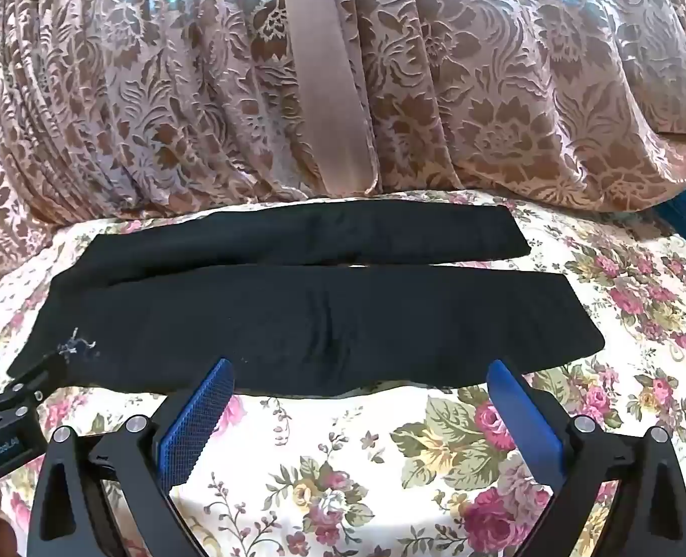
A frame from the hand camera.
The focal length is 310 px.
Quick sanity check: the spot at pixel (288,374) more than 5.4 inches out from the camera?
Yep.
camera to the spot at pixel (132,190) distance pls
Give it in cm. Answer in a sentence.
The distance from the camera to the spot at pixel (132,190) is 54.4 centimeters.
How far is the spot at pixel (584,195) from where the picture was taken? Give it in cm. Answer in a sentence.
The camera sees the spot at pixel (584,195) at a depth of 42.7 centimeters.
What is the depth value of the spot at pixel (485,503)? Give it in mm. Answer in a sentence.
Looking through the camera, the spot at pixel (485,503) is about 162 millimeters away.
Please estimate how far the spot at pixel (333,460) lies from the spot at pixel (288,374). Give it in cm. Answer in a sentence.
The straight-line distance between the spot at pixel (333,460) and the spot at pixel (288,374) is 9.0 centimeters.
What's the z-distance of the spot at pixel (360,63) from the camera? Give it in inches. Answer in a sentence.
Along the camera's viewing axis, the spot at pixel (360,63) is 15.6 inches out.
